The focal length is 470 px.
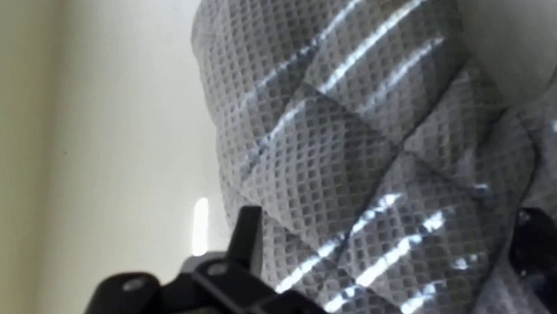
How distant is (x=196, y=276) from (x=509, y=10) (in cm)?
18.2

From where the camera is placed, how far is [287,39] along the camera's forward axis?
0.182 metres

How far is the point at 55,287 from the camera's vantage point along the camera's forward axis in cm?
28.5

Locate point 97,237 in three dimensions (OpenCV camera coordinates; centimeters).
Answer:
(-10.5, 4.7, 27.6)

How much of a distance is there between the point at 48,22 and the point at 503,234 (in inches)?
11.61

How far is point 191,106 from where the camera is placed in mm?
261

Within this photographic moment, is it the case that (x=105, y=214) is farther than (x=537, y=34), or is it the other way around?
(x=105, y=214)

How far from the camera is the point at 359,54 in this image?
173 millimetres

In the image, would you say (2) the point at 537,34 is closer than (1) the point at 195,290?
No

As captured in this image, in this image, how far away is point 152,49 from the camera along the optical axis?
0.279 m

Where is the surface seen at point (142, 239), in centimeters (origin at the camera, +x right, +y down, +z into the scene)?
(-7.6, 4.6, 26.3)

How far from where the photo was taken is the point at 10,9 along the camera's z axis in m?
0.287

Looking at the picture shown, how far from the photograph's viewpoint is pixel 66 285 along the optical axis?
0.923 feet

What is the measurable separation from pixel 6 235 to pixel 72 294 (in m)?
0.051

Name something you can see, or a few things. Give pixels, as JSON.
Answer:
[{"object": "grey oven mitts", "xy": [358, 151]}]

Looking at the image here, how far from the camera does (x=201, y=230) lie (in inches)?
9.72

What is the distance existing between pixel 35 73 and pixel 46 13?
4.1 cm

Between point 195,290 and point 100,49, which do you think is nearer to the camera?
point 195,290
